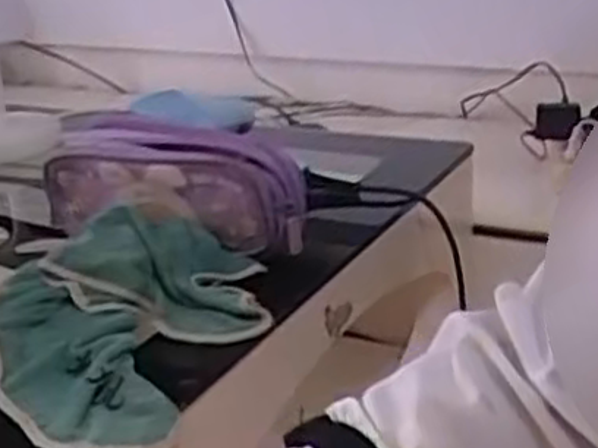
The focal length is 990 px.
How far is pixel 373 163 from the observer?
1.020 m

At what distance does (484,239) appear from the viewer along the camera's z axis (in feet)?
3.533

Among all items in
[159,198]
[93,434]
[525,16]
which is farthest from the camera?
[525,16]

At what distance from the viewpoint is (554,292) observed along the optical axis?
1.201ft

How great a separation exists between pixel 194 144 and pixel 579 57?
69.3 centimetres

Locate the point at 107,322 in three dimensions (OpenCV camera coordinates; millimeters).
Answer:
(-130, 67, 664)

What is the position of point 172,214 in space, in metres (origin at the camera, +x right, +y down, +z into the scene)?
(-0.101, -0.008, 0.781)

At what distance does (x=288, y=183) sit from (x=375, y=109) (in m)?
0.684

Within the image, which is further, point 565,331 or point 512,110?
point 512,110

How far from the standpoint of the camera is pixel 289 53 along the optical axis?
1.466 m

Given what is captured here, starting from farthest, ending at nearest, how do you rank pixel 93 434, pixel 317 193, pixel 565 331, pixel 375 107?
pixel 375 107 > pixel 317 193 > pixel 93 434 > pixel 565 331

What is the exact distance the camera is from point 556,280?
14.61 inches

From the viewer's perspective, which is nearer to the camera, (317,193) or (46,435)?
(46,435)

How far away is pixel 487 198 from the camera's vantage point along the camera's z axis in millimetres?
1238

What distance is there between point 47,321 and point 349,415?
1.147 ft

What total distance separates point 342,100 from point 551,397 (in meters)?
1.110

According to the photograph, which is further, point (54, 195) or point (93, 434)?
point (54, 195)

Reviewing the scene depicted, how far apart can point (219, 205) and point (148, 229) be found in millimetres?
57

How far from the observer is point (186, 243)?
758 millimetres

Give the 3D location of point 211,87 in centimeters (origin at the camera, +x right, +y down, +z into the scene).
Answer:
(-14.3, -22.4, 161.1)

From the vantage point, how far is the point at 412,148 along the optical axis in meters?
1.038

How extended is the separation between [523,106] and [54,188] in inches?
28.08

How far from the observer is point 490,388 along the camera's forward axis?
36.3 cm
